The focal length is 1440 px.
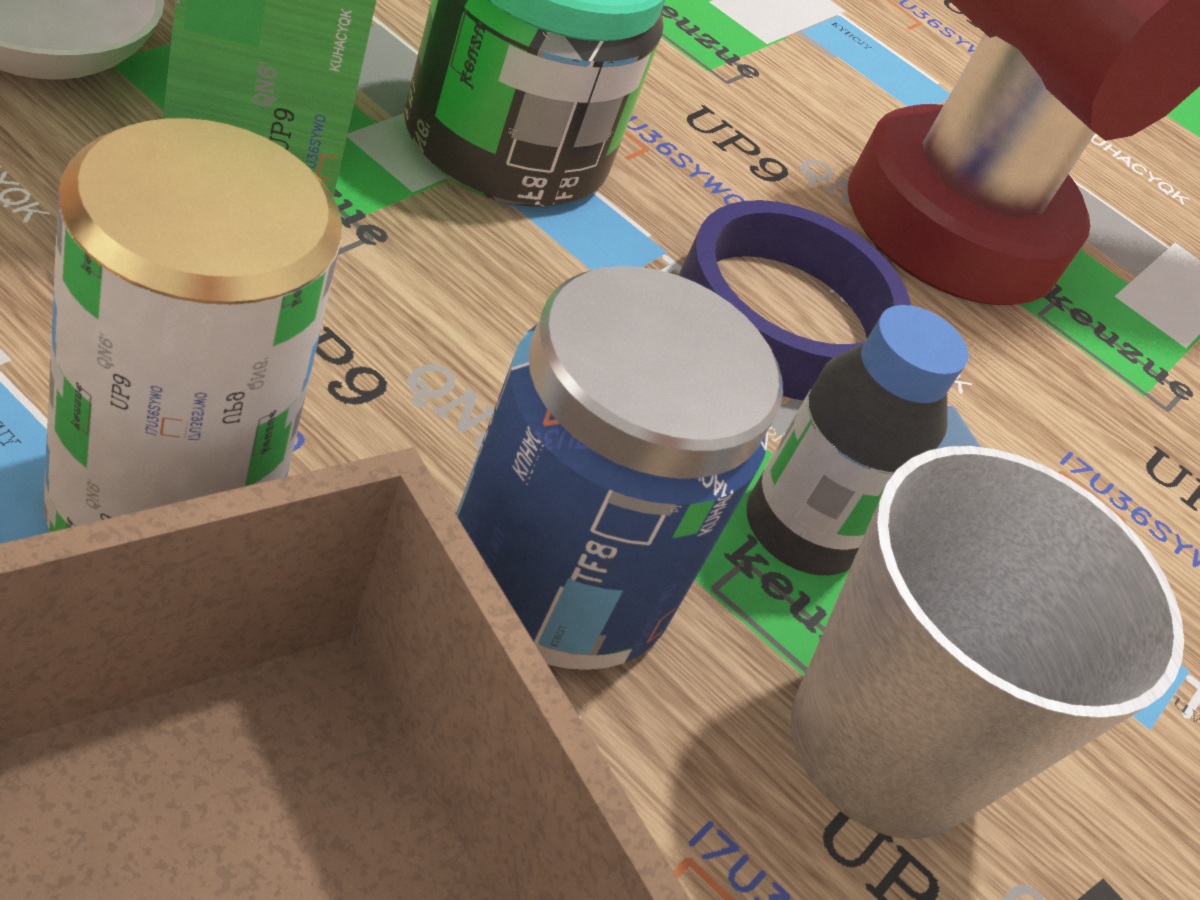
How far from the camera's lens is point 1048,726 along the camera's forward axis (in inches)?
14.33

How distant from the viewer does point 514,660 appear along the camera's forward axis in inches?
13.31

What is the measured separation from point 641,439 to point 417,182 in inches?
9.78

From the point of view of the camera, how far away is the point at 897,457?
1.478ft

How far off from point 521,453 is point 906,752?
13.3cm

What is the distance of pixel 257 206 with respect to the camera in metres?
0.346

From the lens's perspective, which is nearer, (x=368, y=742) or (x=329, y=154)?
(x=368, y=742)

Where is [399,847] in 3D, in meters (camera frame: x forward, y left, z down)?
(0.376, 0.052, 0.104)

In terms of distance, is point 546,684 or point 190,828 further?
point 190,828

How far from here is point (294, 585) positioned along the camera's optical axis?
14.92 inches

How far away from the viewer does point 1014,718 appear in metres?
0.363

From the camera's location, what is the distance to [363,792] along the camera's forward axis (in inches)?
15.11

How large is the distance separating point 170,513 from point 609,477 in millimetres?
109

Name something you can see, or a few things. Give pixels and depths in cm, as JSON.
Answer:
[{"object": "jar", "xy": [618, 458], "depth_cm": 36.8}, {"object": "can", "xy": [181, 316], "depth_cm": 32.8}]

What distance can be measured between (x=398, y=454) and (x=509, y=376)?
0.040 m

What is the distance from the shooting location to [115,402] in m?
0.351

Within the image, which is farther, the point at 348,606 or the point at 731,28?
the point at 731,28

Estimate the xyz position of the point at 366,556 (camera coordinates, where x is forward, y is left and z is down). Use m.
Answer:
(0.387, 0.063, 0.029)
